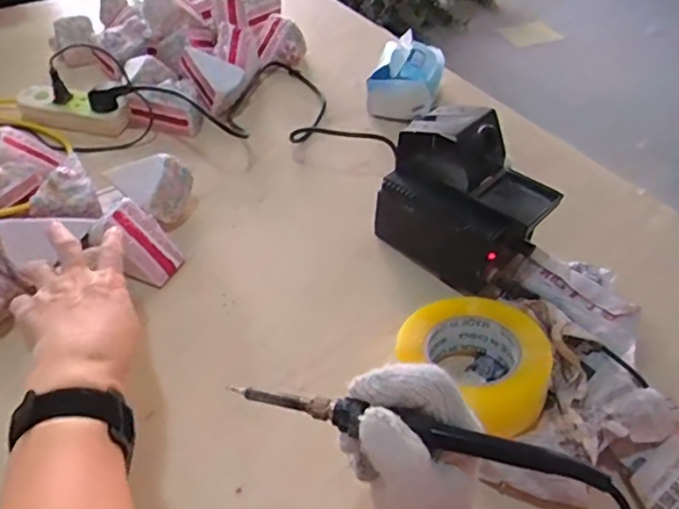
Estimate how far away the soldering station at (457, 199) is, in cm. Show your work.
Edge pixels: (495, 109), (388, 244)
Actual span ≈ 18.4 cm
Apparent span = √((495 − 388)² + (244 − 109)²) = 172 px
Focal length ≈ 560 px
Distance from the camera = focal length × actual span / apparent span = 560 × 18.4 / 172 = 59.9 cm
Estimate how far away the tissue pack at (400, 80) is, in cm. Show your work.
Edge pixels: (409, 28), (408, 120)
Actual span ≈ 13.6 cm
Apparent span = √((409 − 408)² + (120 − 28)²) = 92 px
Distance from the camera = focal length × actual span / apparent span = 560 × 13.6 / 92 = 82.8 cm
